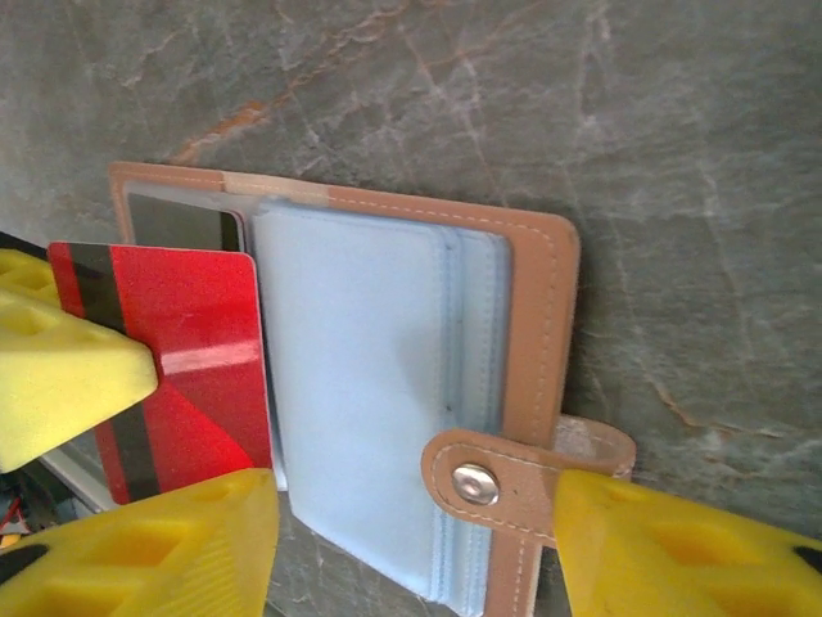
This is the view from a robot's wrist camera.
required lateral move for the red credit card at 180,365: left
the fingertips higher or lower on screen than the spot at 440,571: higher
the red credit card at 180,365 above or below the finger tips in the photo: above
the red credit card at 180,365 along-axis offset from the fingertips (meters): 0.04
